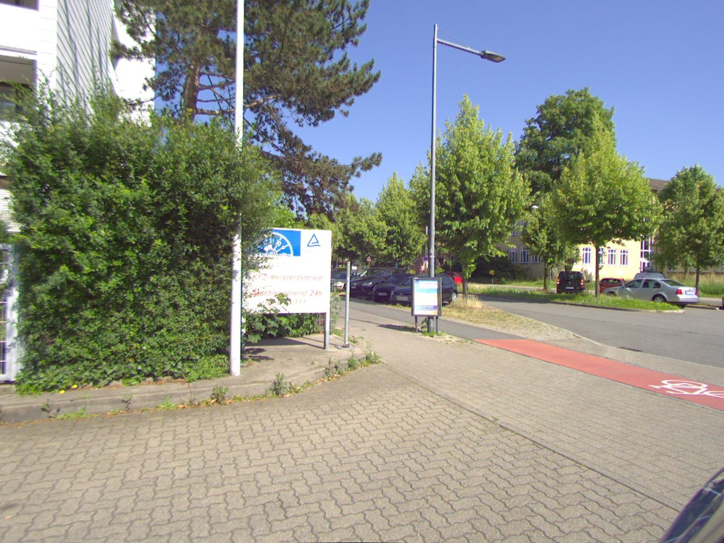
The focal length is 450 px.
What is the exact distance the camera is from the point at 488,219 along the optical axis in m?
17.3

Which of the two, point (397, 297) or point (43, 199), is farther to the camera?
point (397, 297)

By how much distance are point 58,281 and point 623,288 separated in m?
25.7

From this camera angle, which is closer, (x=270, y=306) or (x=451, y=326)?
(x=270, y=306)

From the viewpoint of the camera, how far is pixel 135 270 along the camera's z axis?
4.93 meters

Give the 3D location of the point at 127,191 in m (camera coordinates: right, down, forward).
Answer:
(-2.36, -0.78, 4.47)

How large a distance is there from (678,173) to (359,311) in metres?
46.2

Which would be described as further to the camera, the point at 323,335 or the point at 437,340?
the point at 437,340

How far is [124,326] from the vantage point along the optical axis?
505cm

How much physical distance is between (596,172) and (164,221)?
22.2 m

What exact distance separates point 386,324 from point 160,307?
778 cm

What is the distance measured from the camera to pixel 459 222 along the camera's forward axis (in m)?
17.9

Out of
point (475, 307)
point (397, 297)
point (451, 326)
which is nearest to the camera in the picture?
point (451, 326)

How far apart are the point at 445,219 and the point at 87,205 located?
1472 cm

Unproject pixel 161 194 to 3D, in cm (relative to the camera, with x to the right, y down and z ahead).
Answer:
(-214, -79, 476)

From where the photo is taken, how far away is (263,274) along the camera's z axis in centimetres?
699

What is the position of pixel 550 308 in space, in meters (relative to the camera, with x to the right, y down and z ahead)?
(8.38, 1.59, 20.08)

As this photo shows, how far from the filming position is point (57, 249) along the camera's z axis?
14.9 feet

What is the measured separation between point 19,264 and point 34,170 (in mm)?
970

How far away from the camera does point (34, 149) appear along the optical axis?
14.2 feet

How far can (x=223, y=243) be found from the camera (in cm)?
533

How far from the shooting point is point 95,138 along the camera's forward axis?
444 cm

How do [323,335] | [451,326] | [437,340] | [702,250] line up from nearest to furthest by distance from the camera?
[323,335] < [437,340] < [451,326] < [702,250]
